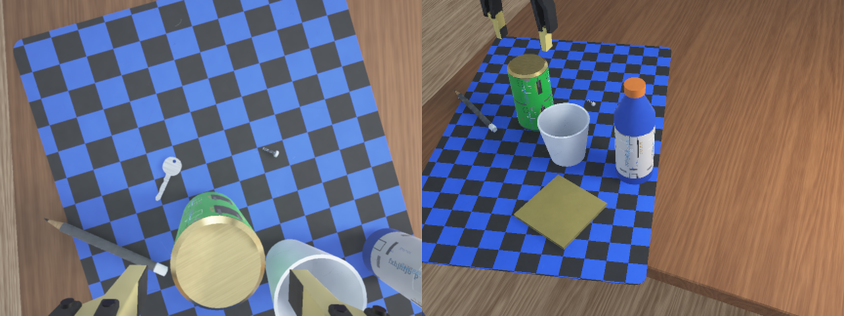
At what distance from the camera does the bolt at x=274, y=152 appear?
A. 98 cm B. 53 cm C. 179 cm D. 29 cm
D. 29 cm
which one is more distant the can at x=216, y=254 or the pen at x=109, y=247
A. the can B. the pen
B. the pen
Find the depth of the key at x=169, y=172.
A. 55 cm B. 29 cm
B. 29 cm
Is the surface at x=10, y=282 or is the cup at x=320, y=268 the farther one from the camera?
A. the cup at x=320, y=268 B. the surface at x=10, y=282
B. the surface at x=10, y=282
The surface at x=273, y=296 is how far from the camera?
A. 22 cm B. 32 cm
A. 22 cm
depth from camera for the surface at x=200, y=81
A. 126 cm B. 77 cm C. 29 cm D. 47 cm
C. 29 cm
Order the surface at x=208, y=29 and the surface at x=235, y=277 by distance to the camera: which is closest?
A. the surface at x=208, y=29 B. the surface at x=235, y=277
B. the surface at x=235, y=277
